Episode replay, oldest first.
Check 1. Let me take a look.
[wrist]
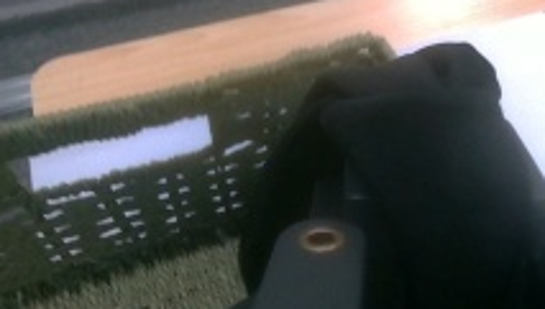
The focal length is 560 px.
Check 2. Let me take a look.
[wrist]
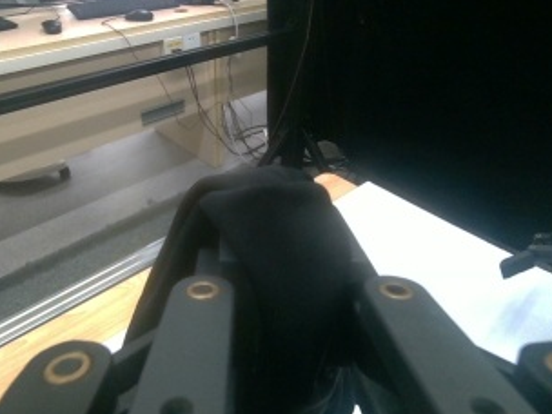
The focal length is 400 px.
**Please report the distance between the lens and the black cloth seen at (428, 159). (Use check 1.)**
0.082 m

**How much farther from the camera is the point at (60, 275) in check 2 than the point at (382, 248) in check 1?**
1.295 m

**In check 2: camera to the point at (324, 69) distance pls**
1.678 m

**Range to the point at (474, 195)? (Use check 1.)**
0.079 m

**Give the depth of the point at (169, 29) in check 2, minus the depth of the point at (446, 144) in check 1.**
1.373 m

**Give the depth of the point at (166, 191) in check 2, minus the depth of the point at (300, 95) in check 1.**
1.563 m

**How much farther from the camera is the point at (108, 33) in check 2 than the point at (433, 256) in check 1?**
1.233 m

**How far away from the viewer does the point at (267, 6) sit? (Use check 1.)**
1.398 m

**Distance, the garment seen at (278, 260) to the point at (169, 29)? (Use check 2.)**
1.587 m

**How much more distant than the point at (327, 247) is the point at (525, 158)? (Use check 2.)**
1.278 m

